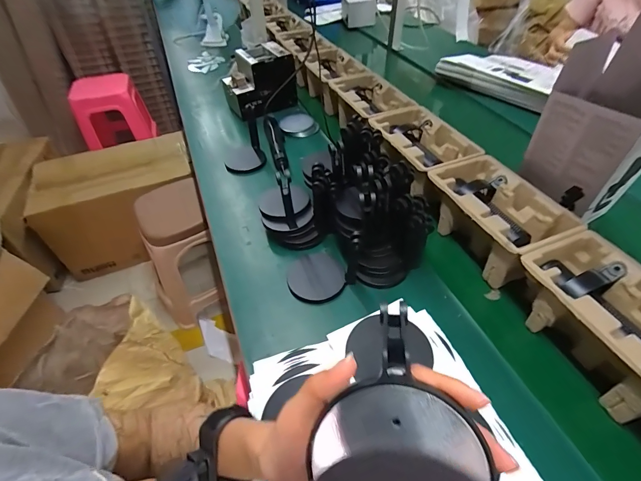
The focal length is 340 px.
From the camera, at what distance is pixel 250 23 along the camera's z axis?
3.815 feet

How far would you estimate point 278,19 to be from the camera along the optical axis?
1.33m

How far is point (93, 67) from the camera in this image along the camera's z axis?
2.08 metres

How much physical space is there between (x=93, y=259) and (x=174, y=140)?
0.63 meters

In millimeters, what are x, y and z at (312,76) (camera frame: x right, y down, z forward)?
(-23, -494, 1030)

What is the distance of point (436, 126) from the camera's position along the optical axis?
0.75 m

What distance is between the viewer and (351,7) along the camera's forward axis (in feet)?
4.69

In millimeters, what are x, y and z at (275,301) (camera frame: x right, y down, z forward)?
(-77, 104, 585)

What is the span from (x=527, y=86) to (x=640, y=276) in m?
0.72

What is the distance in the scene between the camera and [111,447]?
0.969ft

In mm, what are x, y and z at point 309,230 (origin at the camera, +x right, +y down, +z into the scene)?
(-20, -18, 641)

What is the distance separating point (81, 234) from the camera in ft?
4.49

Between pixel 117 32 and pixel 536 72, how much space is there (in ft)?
7.21

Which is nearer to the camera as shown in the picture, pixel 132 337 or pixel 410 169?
pixel 410 169

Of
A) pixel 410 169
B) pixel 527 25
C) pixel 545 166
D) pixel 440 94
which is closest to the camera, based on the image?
pixel 410 169

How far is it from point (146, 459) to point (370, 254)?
394 mm

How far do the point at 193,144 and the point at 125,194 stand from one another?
0.53 meters

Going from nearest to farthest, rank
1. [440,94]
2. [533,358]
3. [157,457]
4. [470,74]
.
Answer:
[157,457] → [533,358] → [470,74] → [440,94]

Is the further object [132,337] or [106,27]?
[106,27]

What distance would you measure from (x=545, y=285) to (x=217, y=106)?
1003mm

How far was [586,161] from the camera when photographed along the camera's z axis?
1.934ft

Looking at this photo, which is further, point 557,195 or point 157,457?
point 557,195

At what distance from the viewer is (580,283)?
1.522 ft
